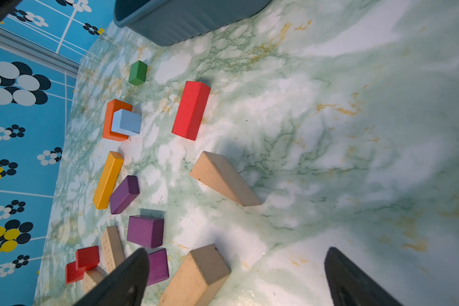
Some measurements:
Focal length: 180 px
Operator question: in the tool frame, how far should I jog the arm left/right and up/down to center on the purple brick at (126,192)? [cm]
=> left by 15.1 cm; down by 7.2 cm
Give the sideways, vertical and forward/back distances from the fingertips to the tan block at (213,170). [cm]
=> left by 1.5 cm; up by 1.2 cm; forward by 6.2 cm
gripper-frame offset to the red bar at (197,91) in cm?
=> left by 3.9 cm; up by 5.6 cm; forward by 14.3 cm
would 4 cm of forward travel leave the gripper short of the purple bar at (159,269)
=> yes
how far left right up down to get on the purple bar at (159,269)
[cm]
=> left by 8.1 cm; down by 10.8 cm
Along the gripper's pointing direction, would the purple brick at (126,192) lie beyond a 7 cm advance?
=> yes
